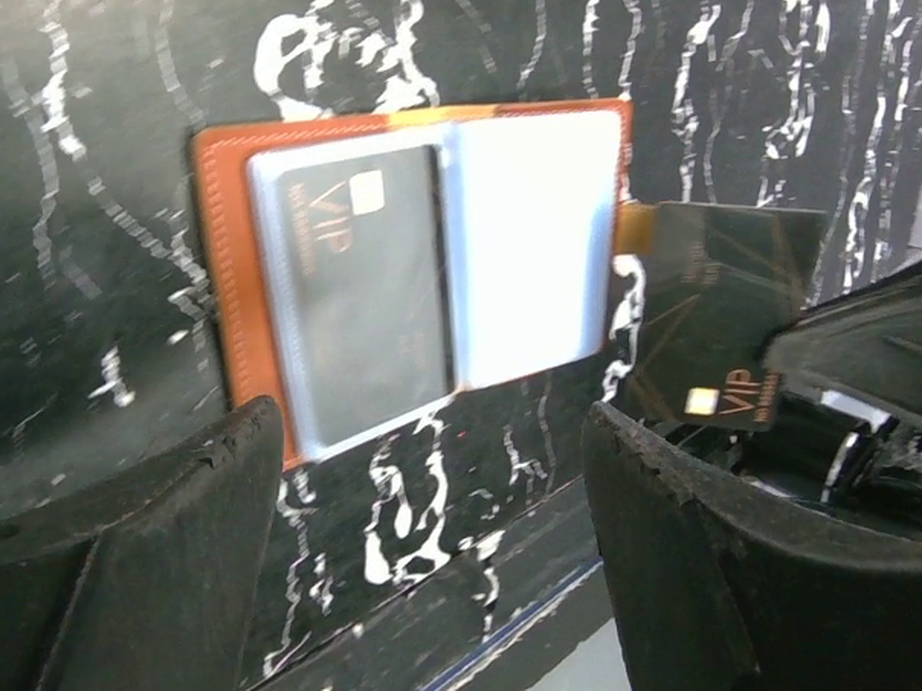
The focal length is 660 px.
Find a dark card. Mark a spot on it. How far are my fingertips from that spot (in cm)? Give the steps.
Where the fingertips would meet: pixel (429, 410), depth ≈ 14.9 cm
Dark card: pixel (728, 263), depth ≈ 22.1 cm
Forward = object depth - fingertip depth = 22.1 - 14.9 = 7.2 cm
Right of the fingertips ≈ 9.9 cm
Down from the fingertips ≈ -4.1 cm
Total distance = √(forward² + right² + down²) = √(7.2² + 9.9² + (-4.1)²) = 12.9 cm
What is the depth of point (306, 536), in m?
0.231
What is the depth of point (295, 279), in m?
0.183
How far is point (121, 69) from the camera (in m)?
0.154
